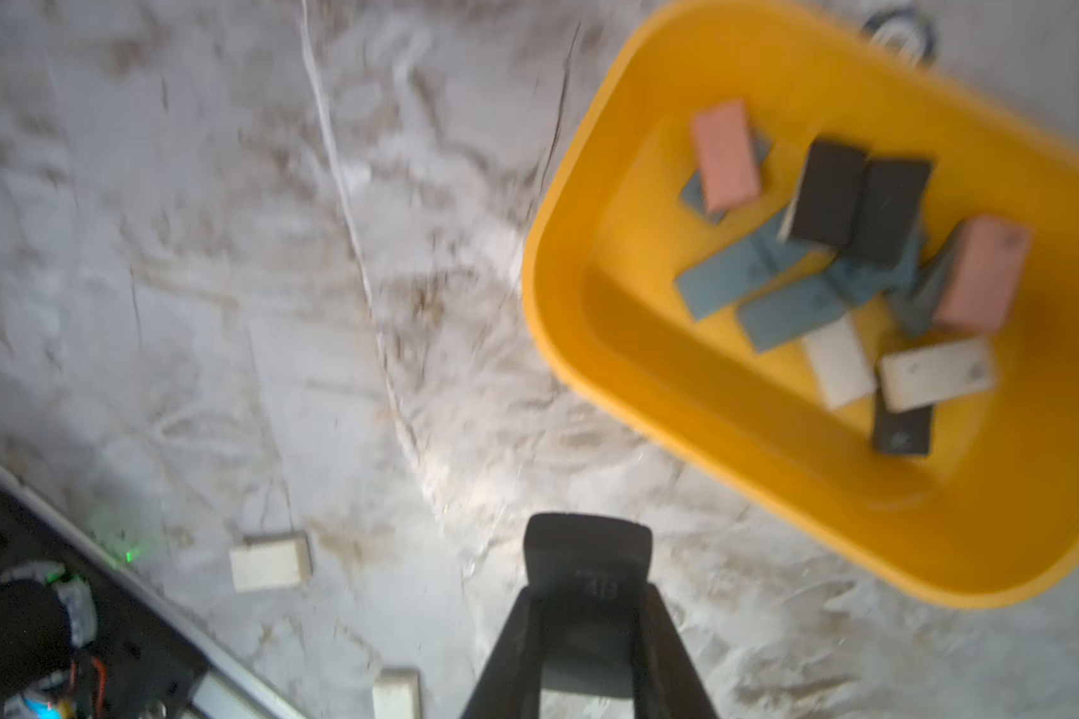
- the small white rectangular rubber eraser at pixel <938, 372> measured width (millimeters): 25
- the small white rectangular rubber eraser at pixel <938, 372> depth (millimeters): 202
